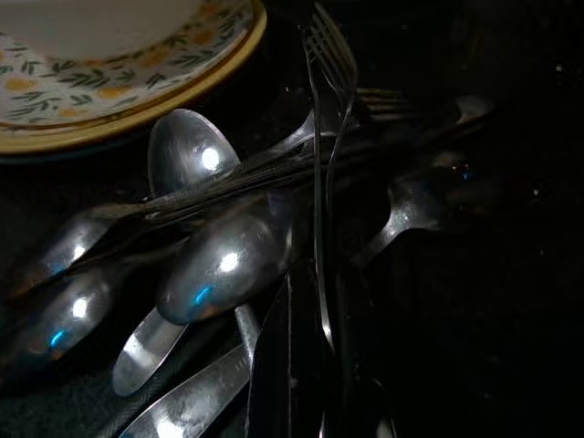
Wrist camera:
### From the camera, how far is the spoon bowls at (224, 260)?
The spoon bowls at (224, 260) sits about 0.114 meters away.

### Tell me if the fork tines at (323, 55) is beyond 0.08 meters from the camera. (Y/N)
Y.

### Identify whichever of the point at (199, 334) and the point at (100, 82) lies farther from the camera.
That's the point at (100, 82).

### How far does the spoon bowls at (224, 260) sit from the fork tines at (323, 55)?
They're about 0.082 meters apart.

### For this image, determine the depth of the point at (68, 375).
Roughly 0.122 meters from the viewpoint.

### How far back from the lens is the point at (124, 64)?
The point at (124, 64) sits about 0.196 meters away.

### What distance is the point at (209, 64) from the camera at?
Roughly 0.187 meters.

### Give the depth of the point at (240, 32) relative to the camera.
Close to 0.200 meters.

